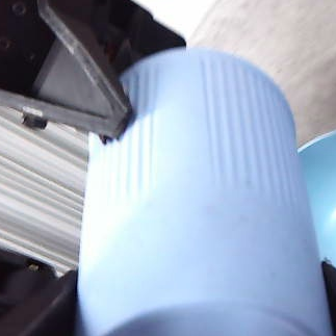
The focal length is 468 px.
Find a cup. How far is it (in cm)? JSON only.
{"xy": [191, 235], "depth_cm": 9.1}
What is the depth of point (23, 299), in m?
0.436
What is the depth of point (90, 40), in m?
0.149
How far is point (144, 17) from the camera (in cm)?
21.9
